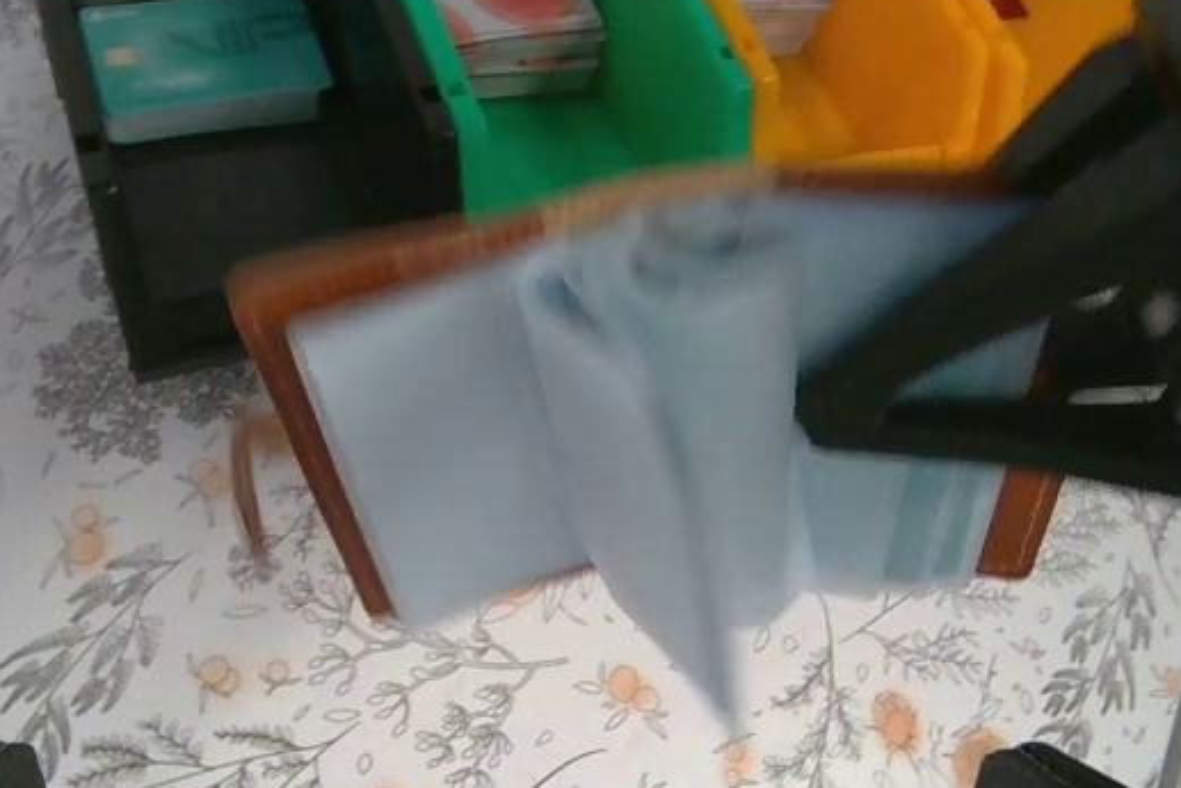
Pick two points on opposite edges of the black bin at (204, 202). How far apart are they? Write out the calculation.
True size ≈ 11.8 cm
Edge pixels: (73, 139), (418, 49)
Size in pixels = √((418 − 73)² + (139 − 49)²) = 357 px
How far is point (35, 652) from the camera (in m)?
0.32
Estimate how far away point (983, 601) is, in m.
0.40
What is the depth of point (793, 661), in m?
0.37
